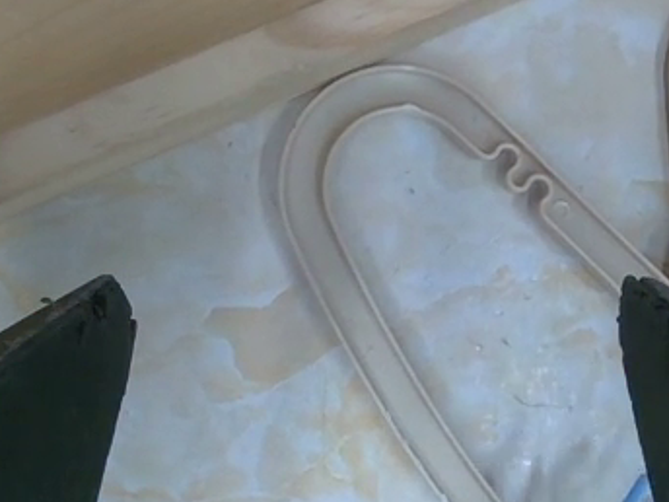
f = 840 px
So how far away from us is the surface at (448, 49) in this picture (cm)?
Roughly 27.6 cm.
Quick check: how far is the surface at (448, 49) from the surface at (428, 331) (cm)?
Roughly 9.4 cm.
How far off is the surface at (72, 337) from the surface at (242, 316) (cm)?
Roughly 14.8 cm.
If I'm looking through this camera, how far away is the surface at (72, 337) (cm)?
Roughly 12.4 cm.
